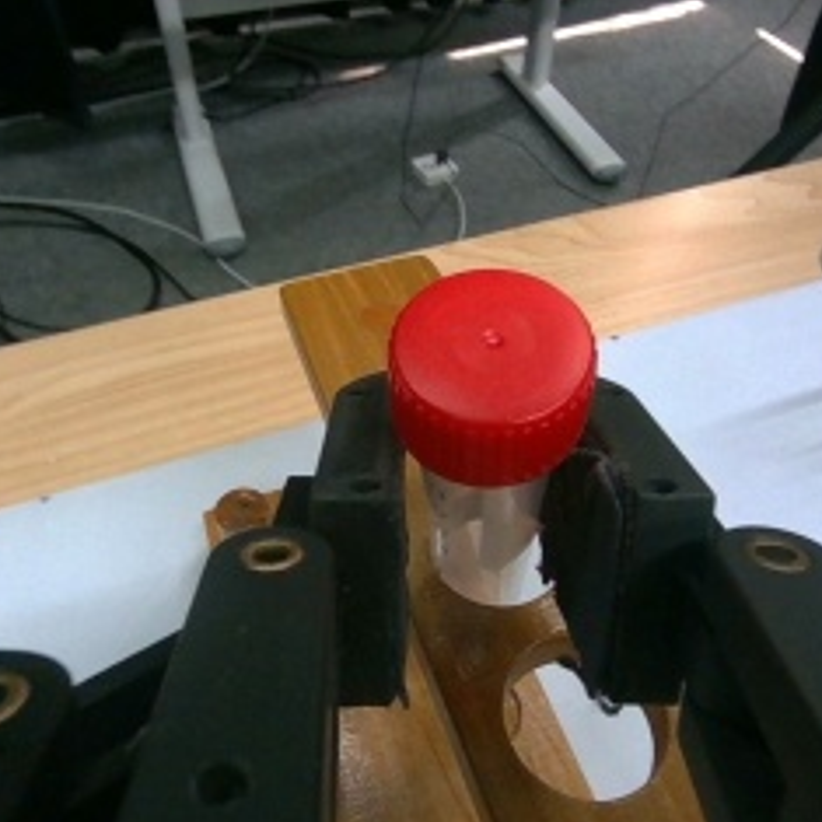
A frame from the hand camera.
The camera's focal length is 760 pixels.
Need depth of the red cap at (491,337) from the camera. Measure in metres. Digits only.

0.073

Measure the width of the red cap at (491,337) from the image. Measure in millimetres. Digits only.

19

